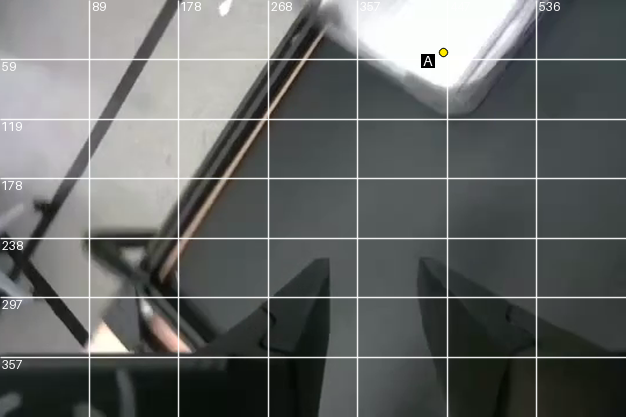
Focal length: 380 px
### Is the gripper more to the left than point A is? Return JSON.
{"value": true}

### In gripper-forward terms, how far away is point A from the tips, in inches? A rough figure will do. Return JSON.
{"value_in": 10}

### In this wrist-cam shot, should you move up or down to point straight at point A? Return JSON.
{"value": "up"}

